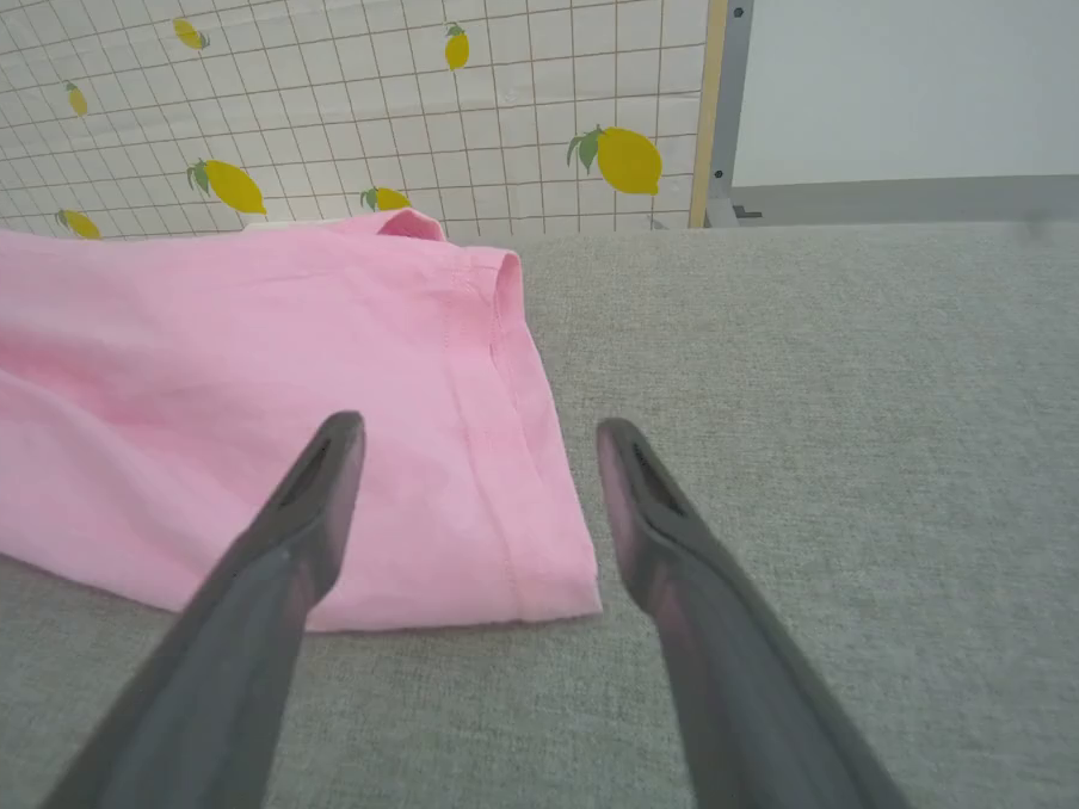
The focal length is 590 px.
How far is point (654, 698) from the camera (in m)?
0.13
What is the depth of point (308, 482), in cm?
9.0
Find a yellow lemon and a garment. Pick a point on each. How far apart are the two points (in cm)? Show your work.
Yellow lemon: at (207, 174), depth ≈ 92.3 cm
Garment: at (59, 395), depth ≈ 21.2 cm
Difference across the image ≈ 41.4 cm
Depth difference = 92.3 − 21.2 = 71.1 cm
Distance = √(difference across the image² + depth difference²) = √(41.4² + 71.1²) = 82.3 cm
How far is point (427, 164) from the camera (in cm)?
83.0
